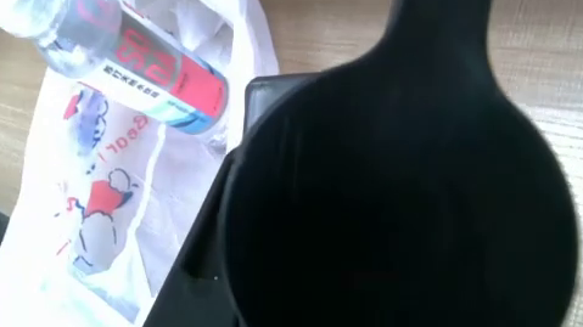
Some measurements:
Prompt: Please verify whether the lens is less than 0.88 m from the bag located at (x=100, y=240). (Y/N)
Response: Y

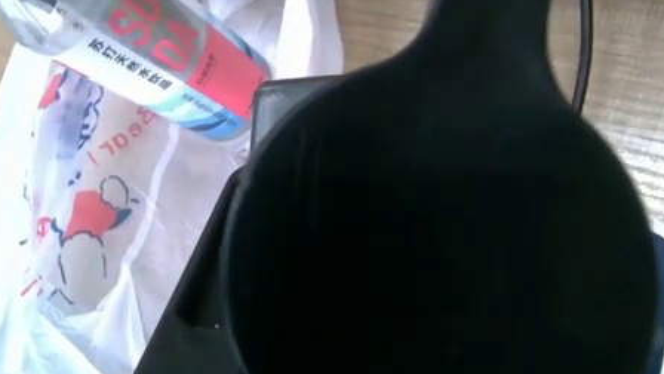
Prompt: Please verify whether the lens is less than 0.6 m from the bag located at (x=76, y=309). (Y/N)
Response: Y

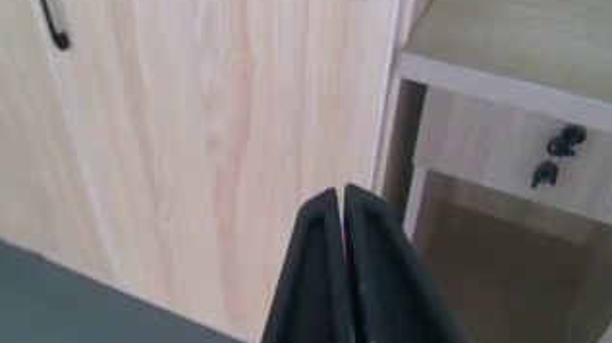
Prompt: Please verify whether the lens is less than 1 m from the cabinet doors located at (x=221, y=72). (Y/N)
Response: Y

